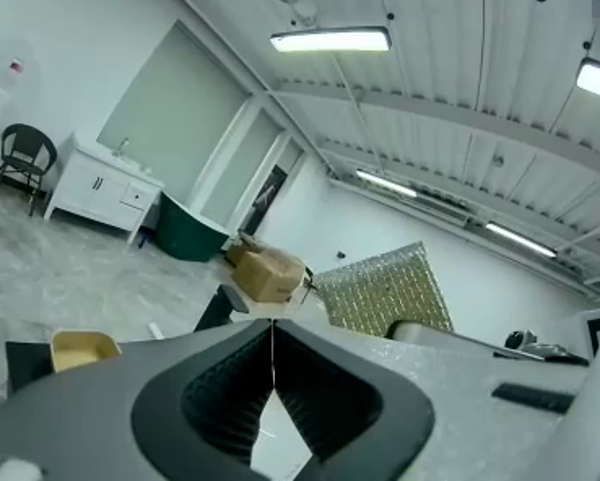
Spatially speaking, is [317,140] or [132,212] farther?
[317,140]

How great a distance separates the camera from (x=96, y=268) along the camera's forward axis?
1634 mm

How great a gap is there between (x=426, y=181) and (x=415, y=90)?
6.043 feet

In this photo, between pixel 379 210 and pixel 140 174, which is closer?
pixel 140 174

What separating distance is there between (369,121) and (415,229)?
8.175 feet

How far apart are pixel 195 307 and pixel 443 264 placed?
427.1 cm

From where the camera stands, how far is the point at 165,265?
2513 millimetres

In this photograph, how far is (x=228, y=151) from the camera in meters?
3.410

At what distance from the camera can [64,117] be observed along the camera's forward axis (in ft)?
5.198

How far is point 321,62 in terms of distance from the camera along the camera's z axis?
94.03 inches

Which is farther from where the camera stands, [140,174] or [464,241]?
[464,241]

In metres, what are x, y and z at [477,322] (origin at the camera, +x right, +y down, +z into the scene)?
(3.193, 1.565, 3.992)

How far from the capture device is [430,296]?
0.173m

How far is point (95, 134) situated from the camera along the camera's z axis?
1.918 m

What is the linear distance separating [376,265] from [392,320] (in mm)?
43

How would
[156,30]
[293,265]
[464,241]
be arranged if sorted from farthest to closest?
[464,241], [293,265], [156,30]

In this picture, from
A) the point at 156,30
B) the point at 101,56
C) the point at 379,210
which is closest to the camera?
the point at 101,56

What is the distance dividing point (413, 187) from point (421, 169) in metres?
0.621

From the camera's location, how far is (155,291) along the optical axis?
77.76 inches

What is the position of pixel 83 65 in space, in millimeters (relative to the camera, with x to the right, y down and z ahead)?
(-2099, -1636, 1463)

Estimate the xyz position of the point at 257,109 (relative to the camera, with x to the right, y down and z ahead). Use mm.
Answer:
(-639, -2032, 3422)

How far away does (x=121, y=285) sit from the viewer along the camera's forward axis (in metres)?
1.703

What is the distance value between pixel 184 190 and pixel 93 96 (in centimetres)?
176.4
